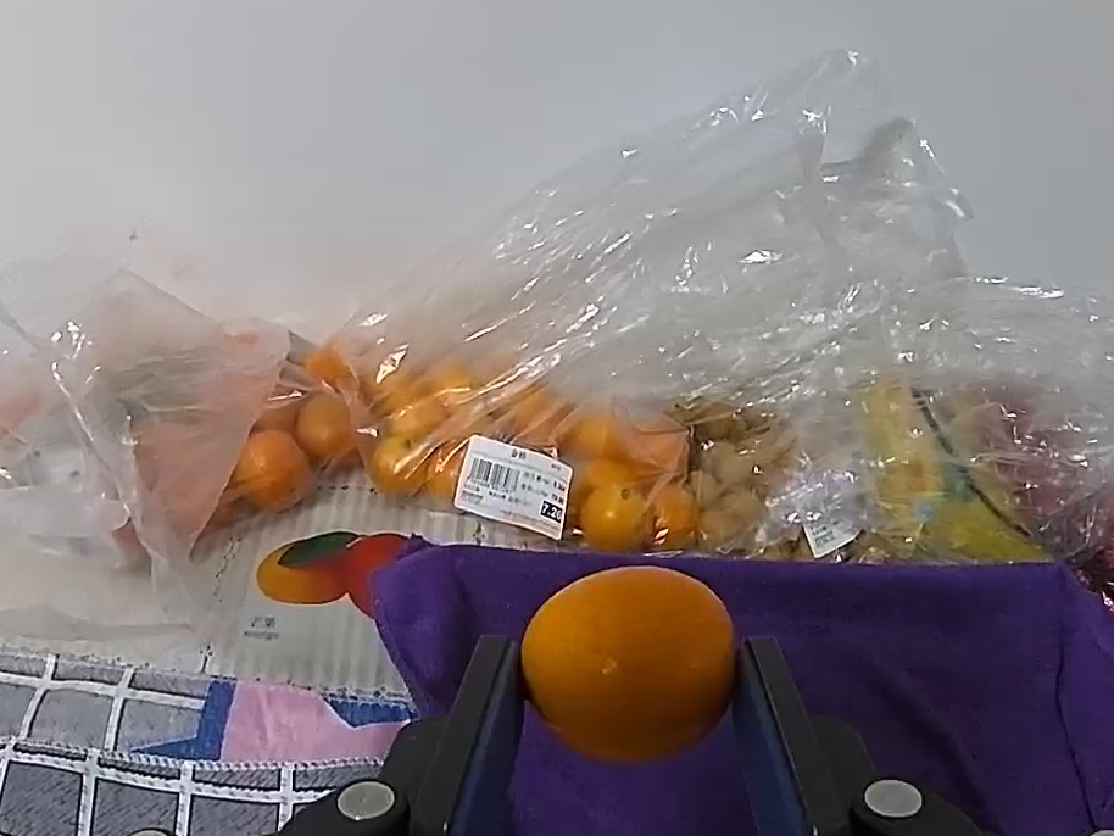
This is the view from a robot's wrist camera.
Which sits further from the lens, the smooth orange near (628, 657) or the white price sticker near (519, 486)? As for the white price sticker near (519, 486) and the smooth orange near (628, 657), the farther away is the white price sticker.
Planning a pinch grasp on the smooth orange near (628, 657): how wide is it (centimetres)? To grasp the smooth orange near (628, 657), the gripper must open about 3.2 centimetres.
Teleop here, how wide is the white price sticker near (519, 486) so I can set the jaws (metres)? The real-world width of the white price sticker near (519, 486) is close to 0.035 metres.
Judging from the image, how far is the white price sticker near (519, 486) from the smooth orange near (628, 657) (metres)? From the white price sticker near (519, 486) to the smooth orange near (628, 657) it is 0.250 metres.
